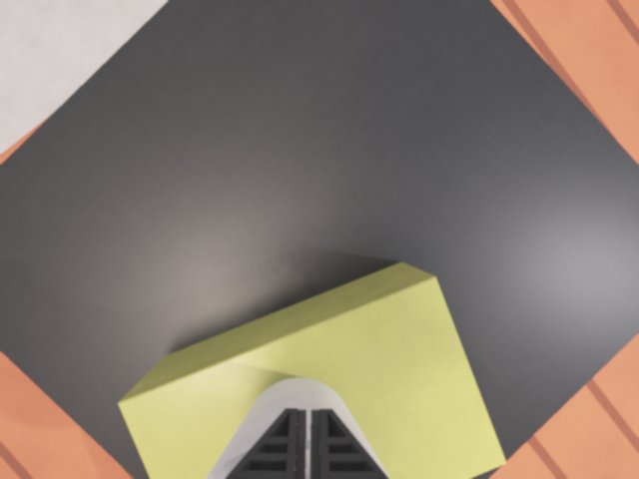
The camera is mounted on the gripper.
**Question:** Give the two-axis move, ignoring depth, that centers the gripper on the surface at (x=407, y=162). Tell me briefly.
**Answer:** I'd say 2.3 inches to the right and 0.3 inches up.

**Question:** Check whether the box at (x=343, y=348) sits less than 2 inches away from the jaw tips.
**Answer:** no

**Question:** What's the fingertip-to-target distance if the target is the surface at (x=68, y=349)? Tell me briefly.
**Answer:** 8.8 inches in a straight line.

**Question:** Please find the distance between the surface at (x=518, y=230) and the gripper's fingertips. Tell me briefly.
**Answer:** Around 8.7 inches, I'd say.

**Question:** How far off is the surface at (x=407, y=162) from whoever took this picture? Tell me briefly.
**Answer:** 11.2 inches, roughly.

